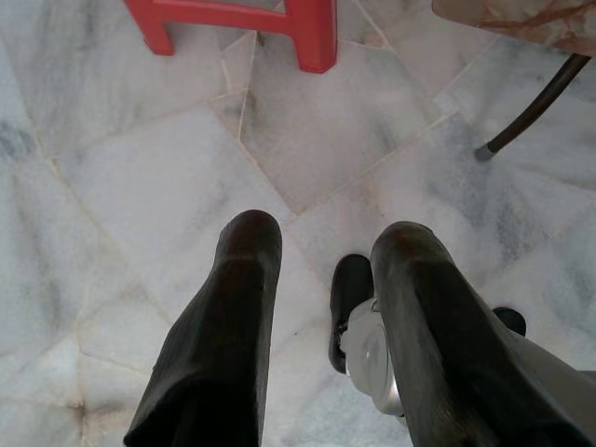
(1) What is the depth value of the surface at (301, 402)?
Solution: 25.0 inches
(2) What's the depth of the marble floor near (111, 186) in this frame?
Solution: 26.2 inches
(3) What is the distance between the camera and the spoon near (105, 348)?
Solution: no spoon in this image
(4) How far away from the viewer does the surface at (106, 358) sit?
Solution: 25.7 inches
